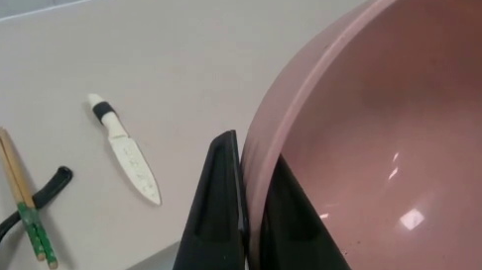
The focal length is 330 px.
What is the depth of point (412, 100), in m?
0.142
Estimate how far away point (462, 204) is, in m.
0.151
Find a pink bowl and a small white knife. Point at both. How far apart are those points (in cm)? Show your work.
Pink bowl: at (395, 118), depth ≈ 14.7 cm
Small white knife: at (124, 145), depth ≈ 40.5 cm
Difference in the image plane ≈ 19.8 cm
Depth difference = 40.5 - 14.7 = 25.8 cm
Total distance = √(difference in the image plane² + depth difference²) = √(19.8² + 25.8²) = 32.5 cm
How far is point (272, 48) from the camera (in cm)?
62.5
